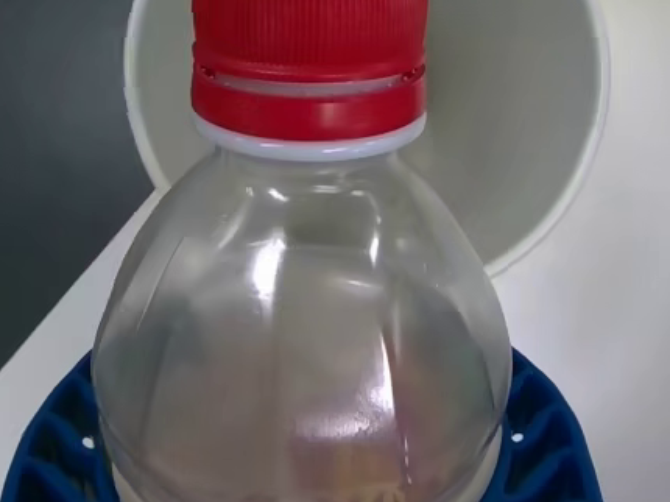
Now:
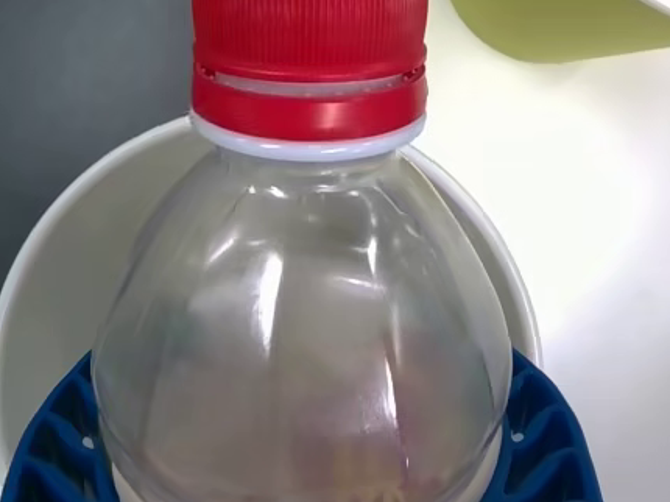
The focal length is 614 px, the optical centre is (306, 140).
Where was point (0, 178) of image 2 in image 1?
[35, 137]
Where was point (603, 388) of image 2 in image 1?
[637, 261]
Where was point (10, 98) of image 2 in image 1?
[51, 62]
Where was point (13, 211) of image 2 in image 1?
[44, 169]
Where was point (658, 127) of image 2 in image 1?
out of view
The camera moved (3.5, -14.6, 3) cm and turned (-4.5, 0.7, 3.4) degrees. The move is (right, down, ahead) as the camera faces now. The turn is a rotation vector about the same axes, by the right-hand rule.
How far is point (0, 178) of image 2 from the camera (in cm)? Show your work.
In image 1: (35, 137)
Lens distortion: small
With the camera's turn undone = (35, 137) rotated by (4.5, -0.7, -3.4) degrees = (24, 105)
Parallax in y = 105 - 178 = -73 px
Pixels from centre = 105 - 140 = -35 px
Depth = (focal length * move down - pixels from centre * move ahead) / parallax = (614 * (-14.6) - (-35) * 3) / (-73) = (-8964.4 - (-105)) / (-73) = -8859.4 / (-73) = 121.4 cm
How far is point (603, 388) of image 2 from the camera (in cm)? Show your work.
In image 1: (637, 261)
Lens distortion: small
With the camera's turn undone = (637, 261) rotated by (4.5, -0.7, -3.4) degrees = (629, 192)
Parallax in y = 192 - 388 = -196 px
Pixels from centre = 192 - 140 = 52 px
Depth = (focal length * move down - pixels from centre * move ahead) / parallax = (614 * (-14.6) - 52 * 3) / (-196) = (-8964.4 - 156) / (-196) = -9120.4 / (-196) = 46.5 cm
